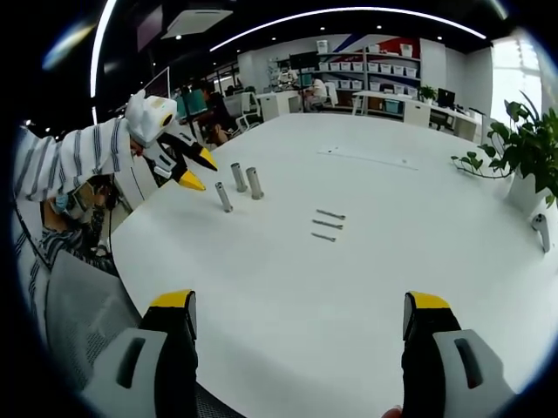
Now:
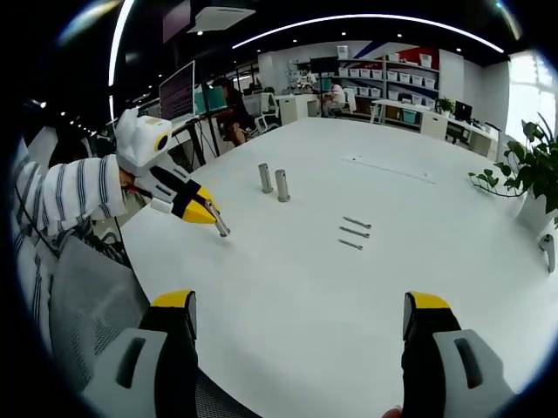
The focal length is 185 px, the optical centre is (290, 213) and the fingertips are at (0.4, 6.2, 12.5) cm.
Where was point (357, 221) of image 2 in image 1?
[331, 213]
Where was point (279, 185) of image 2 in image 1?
[251, 182]
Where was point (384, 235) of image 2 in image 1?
[360, 225]
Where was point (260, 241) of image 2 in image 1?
[234, 240]
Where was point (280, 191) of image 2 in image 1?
[253, 188]
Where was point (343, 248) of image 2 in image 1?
[315, 242]
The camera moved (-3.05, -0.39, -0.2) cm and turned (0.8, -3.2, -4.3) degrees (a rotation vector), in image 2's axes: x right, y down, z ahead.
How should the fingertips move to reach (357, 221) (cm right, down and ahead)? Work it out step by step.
In image 1: (331, 213)
Lens distortion: too large to triangulate
Estimated depth ≈ 30.6 cm
Right of the camera ≈ 11.7 cm
Down from the camera ≈ 1.5 cm
From the fingertips = (right, down, depth) − fingertips = (11.7, 1.5, 30.6) − (0.4, 6.2, 12.5) = (11.3, -4.7, 18.1) cm
Between the fingers? no
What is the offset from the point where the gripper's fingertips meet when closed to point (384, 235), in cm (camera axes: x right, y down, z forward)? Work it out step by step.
In image 1: (360, 225)
Lens distortion: too large to triangulate
Estimated depth ≈ 27.5 cm
Right of the camera ≈ 15.6 cm
Down from the camera ≈ 3.7 cm
From the fingertips = (right, down, depth) − fingertips = (15.6, 3.7, 27.5) − (0.4, 6.2, 12.5) = (15.2, -2.5, 15.0) cm
Between the fingers? no
